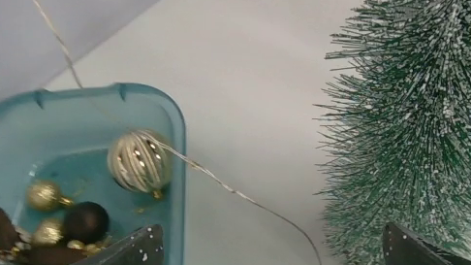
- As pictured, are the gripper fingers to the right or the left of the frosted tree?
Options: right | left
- left
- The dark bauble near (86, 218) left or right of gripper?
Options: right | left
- left
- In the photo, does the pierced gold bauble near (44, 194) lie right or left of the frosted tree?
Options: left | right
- left
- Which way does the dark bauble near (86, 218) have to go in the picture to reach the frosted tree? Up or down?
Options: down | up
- up
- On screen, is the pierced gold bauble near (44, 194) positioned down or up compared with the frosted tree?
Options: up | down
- down
